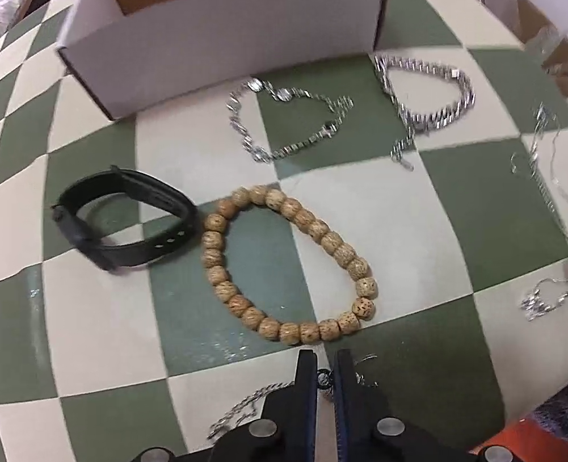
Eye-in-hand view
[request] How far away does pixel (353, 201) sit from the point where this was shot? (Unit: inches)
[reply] roughly 6.7 in
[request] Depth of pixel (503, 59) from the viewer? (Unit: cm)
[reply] roughly 19.9 cm
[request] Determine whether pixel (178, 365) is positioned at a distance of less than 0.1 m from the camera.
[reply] no
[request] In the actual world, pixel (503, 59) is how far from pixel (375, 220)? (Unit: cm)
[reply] roughly 17.4 cm
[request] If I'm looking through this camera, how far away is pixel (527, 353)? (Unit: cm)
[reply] roughly 13.5 cm
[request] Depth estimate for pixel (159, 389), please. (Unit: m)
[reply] roughly 0.149 m
